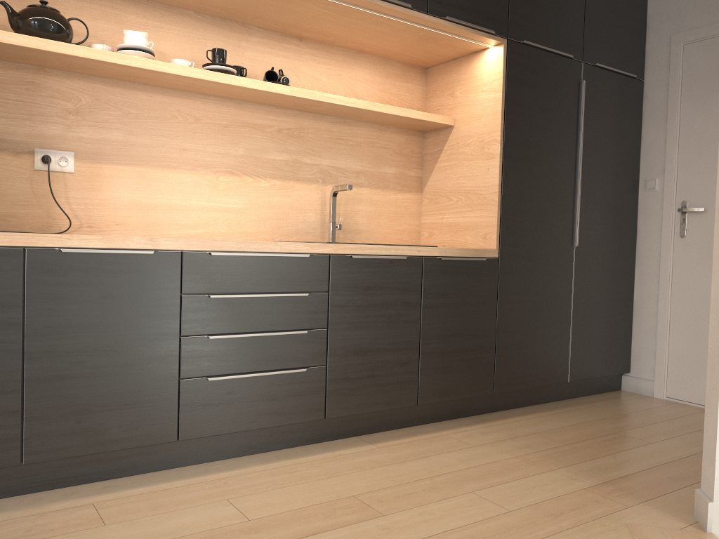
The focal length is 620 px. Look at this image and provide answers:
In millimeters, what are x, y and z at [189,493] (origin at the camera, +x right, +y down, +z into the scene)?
(-566, 746, 2078)

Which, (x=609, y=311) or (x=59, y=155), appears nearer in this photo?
(x=59, y=155)

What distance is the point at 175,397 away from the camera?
224cm

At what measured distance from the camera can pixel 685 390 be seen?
3563 mm

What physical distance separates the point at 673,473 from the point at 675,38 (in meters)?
2.53

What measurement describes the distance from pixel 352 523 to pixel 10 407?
3.68ft

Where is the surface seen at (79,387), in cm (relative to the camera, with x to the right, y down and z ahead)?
(-92, 39, 206)

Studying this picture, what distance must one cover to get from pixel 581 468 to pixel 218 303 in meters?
1.54

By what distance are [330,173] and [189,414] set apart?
4.90ft

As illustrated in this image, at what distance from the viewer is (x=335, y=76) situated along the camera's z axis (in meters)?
3.24

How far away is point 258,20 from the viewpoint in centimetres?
289

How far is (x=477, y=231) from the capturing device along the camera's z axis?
3.24 m

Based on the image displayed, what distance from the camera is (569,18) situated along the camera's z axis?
11.0ft

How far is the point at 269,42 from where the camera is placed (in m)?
3.02

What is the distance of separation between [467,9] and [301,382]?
1892 mm

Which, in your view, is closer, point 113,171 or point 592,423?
point 113,171

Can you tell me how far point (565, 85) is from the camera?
11.1 ft

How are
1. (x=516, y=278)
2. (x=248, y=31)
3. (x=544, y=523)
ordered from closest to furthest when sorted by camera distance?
(x=544, y=523)
(x=248, y=31)
(x=516, y=278)

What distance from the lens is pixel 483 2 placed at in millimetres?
2998

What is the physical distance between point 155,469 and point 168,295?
64 cm

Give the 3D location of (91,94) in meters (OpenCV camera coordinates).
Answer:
(-1.11, -0.73, 2.58)

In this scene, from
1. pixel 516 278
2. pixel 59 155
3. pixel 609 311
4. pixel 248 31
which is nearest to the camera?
pixel 59 155

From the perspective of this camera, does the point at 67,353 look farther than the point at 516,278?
No
